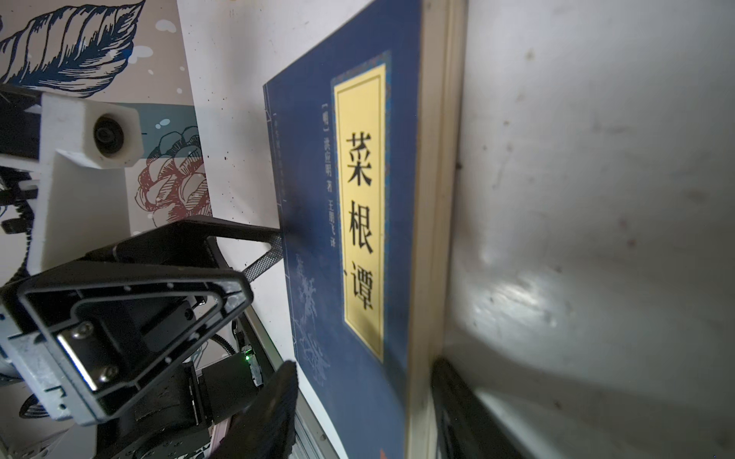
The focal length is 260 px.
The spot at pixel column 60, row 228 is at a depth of 5 inches.
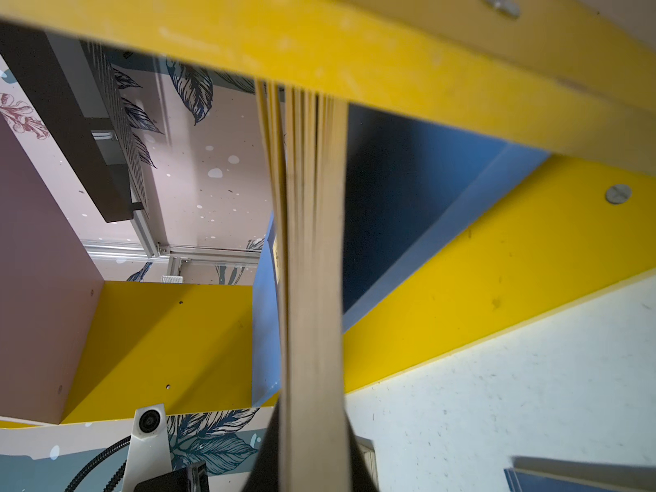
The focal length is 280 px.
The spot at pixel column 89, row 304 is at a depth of 16 inches.
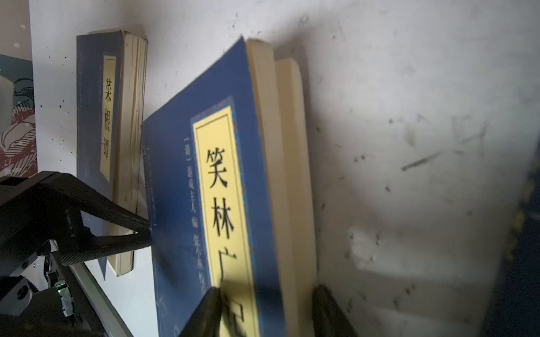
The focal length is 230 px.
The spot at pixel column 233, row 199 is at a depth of 3 inches.
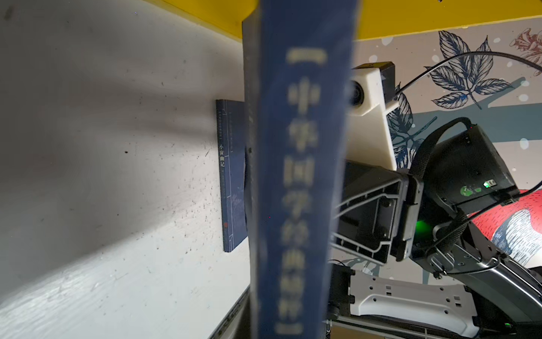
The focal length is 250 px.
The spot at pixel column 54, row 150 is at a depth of 6 inches.
